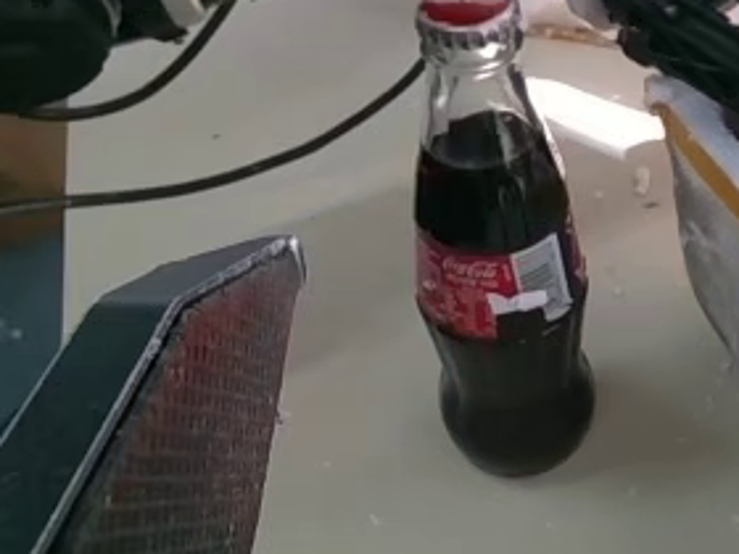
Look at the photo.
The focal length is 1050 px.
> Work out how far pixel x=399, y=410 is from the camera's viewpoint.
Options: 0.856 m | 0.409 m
0.409 m
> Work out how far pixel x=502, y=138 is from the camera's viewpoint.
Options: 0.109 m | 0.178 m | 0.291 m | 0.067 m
0.291 m
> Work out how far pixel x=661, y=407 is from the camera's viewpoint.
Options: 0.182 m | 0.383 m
0.383 m
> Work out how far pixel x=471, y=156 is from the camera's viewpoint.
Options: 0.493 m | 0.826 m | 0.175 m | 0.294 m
0.294 m
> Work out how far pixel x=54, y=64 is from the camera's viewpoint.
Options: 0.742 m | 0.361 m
0.361 m
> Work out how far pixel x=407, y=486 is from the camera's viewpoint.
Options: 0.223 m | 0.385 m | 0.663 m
0.385 m
